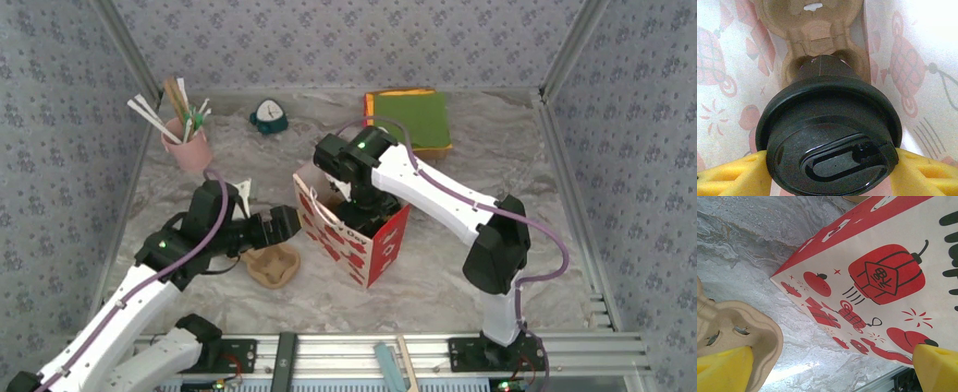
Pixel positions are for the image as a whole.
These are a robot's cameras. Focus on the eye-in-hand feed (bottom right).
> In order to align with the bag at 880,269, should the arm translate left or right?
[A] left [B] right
B
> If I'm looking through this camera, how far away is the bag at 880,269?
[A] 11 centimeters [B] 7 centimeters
A
